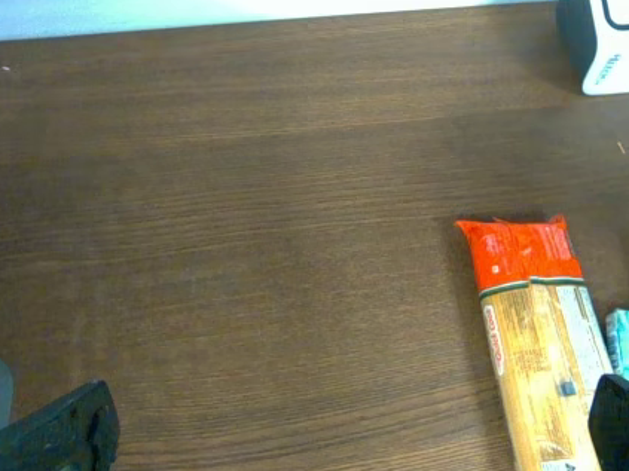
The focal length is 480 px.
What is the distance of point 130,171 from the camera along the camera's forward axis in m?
0.438

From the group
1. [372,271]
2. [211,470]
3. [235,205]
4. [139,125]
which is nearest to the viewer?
[211,470]

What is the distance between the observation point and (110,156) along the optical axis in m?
0.446

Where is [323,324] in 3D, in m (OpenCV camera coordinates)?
(0.008, 0.069, 0.375)

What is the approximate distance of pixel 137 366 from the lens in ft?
1.200

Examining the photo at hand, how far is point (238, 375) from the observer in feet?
1.184

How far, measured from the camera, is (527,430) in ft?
1.030

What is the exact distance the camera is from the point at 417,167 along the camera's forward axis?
43.7 cm

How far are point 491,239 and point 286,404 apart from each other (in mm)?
200

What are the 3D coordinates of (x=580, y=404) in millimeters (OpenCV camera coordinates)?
(179, 115, 309)

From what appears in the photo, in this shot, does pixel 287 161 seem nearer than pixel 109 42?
Yes

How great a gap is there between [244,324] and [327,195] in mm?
132

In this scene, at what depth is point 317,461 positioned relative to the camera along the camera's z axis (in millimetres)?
333

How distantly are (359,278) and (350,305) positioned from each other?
2.4 centimetres

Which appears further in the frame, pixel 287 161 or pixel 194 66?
pixel 194 66

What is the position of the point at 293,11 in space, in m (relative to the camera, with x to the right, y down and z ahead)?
(-0.021, -0.238, 0.513)

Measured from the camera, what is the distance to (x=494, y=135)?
451mm

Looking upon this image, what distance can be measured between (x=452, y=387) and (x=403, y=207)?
0.155 meters

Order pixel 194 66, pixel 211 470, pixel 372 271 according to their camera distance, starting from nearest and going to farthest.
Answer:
pixel 211 470 < pixel 372 271 < pixel 194 66

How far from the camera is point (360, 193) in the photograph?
1.394ft

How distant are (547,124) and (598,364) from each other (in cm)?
24.3

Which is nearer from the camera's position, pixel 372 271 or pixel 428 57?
pixel 372 271

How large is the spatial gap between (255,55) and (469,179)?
0.249 m
